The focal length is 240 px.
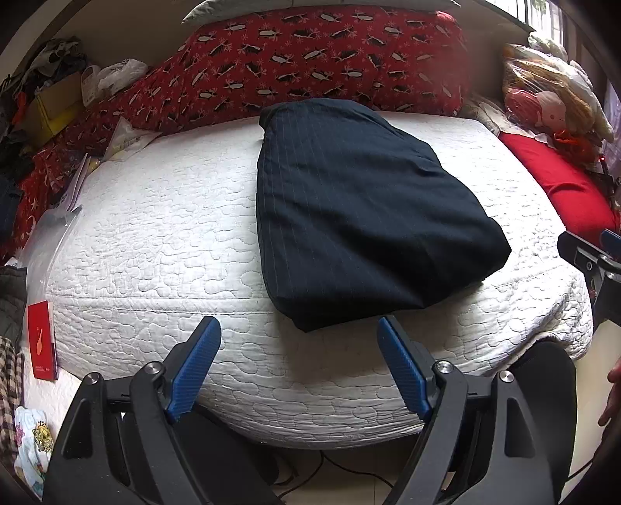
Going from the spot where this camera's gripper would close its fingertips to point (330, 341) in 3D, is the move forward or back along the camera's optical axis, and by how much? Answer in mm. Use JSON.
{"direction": "forward", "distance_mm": 44}

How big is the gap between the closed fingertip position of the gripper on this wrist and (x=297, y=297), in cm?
1.3

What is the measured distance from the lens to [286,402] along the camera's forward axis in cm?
15.0

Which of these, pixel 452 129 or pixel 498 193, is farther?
pixel 452 129

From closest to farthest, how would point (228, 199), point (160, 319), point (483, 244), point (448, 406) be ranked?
point (448, 406) → point (483, 244) → point (160, 319) → point (228, 199)

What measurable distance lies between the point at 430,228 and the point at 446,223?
0.015m

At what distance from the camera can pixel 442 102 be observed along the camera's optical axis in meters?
0.447

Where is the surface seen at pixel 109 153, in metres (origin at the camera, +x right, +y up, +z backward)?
(-0.601, 0.321, -0.519)

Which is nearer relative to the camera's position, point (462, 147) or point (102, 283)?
point (102, 283)

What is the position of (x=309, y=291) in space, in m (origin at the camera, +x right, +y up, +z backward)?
(0.005, -0.020, -0.137)

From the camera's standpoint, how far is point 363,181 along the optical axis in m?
0.177

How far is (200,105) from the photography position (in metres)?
0.469

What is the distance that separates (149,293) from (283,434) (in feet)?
0.615

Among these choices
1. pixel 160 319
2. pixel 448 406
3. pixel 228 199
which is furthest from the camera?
pixel 228 199

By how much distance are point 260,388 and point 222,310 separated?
7.6cm

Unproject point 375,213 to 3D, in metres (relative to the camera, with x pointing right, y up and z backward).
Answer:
(0.051, 0.029, -0.157)

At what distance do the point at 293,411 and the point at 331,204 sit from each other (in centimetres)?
15.2

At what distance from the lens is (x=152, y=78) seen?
38.7 centimetres

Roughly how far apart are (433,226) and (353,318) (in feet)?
0.266

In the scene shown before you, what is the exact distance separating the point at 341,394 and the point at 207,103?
0.625 m

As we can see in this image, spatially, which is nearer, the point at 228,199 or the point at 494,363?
the point at 494,363

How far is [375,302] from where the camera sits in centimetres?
13.5

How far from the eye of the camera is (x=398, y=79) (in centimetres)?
41.7

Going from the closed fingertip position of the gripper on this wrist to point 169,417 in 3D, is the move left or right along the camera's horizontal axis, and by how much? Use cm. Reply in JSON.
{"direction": "left", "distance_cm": 3.9}

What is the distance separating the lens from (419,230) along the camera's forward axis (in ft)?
0.467

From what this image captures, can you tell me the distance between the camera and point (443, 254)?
13.4 cm

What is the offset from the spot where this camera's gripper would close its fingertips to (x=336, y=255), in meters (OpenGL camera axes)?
(0.022, 0.035, -0.016)
